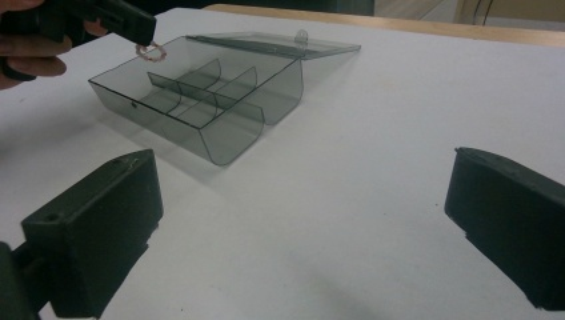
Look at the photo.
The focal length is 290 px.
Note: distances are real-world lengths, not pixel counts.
The spot at pixel column 168, row 56 and the spot at pixel column 71, row 147: distance? 14.7 cm.
What's nearer the camera in this picture, the spot at pixel column 109, row 66 or the box at pixel column 200, row 106? Answer "n/a" if you can't see it. The box at pixel column 200, row 106.
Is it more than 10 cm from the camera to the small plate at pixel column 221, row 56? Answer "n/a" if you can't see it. n/a
